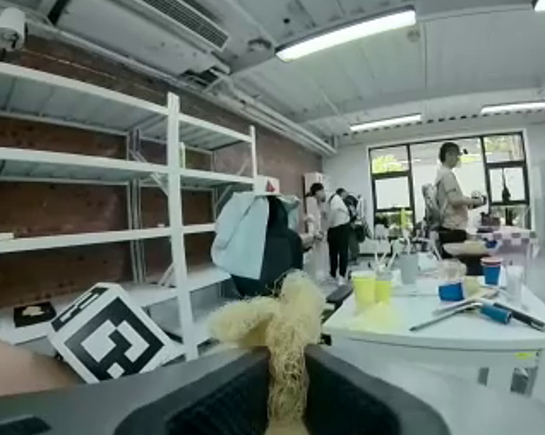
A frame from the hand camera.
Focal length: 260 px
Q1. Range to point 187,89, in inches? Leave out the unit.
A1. 102.2

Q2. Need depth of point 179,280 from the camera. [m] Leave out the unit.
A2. 1.723

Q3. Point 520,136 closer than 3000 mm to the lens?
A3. No.

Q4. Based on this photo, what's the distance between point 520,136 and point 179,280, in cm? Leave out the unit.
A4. 601.7

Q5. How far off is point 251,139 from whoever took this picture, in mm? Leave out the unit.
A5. 2491

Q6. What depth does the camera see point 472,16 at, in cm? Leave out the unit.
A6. 166.8

